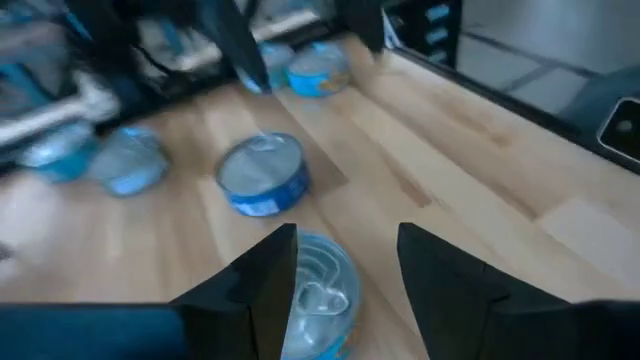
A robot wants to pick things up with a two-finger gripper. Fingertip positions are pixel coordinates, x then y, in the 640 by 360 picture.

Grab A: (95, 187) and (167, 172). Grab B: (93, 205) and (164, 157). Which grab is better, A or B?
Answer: A

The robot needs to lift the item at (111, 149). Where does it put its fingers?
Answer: [[98, 190], [168, 147]]

